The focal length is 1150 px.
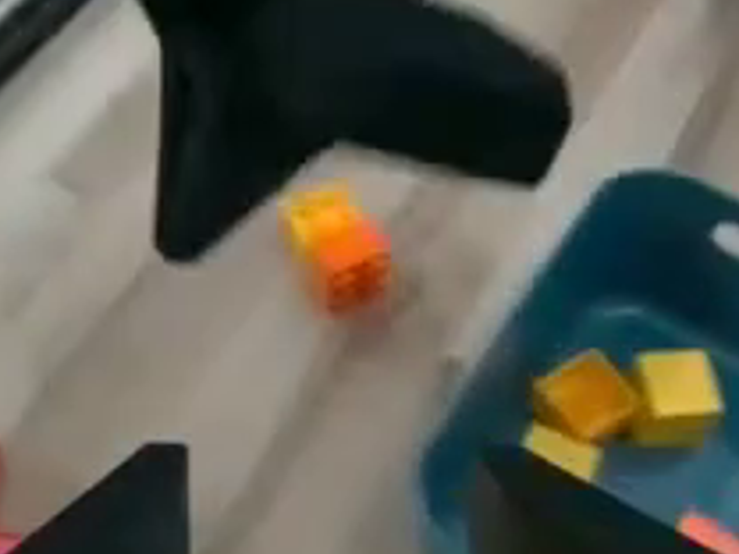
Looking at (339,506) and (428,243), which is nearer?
(339,506)

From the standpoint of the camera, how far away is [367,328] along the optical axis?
0.54 m

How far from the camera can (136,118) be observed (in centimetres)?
59.2

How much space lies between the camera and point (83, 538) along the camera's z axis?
8.1cm

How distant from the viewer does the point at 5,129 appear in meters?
0.58

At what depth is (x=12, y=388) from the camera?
49.9cm

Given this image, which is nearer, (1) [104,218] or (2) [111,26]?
(1) [104,218]

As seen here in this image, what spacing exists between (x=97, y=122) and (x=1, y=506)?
21.5cm

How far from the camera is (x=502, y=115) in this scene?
0.790ft

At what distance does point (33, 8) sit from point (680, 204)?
0.35 m

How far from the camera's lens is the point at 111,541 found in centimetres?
8.1

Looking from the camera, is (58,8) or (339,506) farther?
(58,8)

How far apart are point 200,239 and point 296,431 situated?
0.20 meters

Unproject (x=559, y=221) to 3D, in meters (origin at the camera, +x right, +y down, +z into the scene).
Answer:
(0.092, -0.027, 0.584)

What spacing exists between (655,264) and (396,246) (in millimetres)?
119

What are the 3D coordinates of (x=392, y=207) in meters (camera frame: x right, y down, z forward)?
(0.010, -0.034, 0.578)

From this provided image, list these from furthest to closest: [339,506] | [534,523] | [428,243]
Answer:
[428,243], [339,506], [534,523]

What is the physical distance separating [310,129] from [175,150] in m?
0.10

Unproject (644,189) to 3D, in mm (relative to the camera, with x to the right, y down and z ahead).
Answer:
(115, -37, 506)

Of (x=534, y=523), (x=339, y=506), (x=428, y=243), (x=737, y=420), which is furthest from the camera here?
(x=428, y=243)

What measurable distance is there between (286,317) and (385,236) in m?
0.07

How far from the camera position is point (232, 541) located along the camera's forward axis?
473mm

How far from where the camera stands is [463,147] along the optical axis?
24.1 cm
